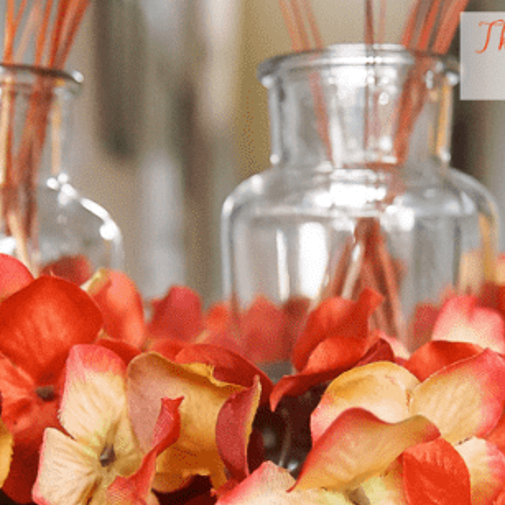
Tell me how far it is between point (407,477) and the glass bottle at (357,193). No need to be exact.
129 mm
Tell me how far it is between point (117,56) and point (349,321). No need to be exact.
167 mm
Next: the glass bottle at (357,193) or point (117,56), which is closer to the camera?
the glass bottle at (357,193)
Along the viewing direction, how far away is point (349,321)? No need to be exact.
359 mm
Guess how far point (421,467) is from the lens. No need to be exact.
310 mm
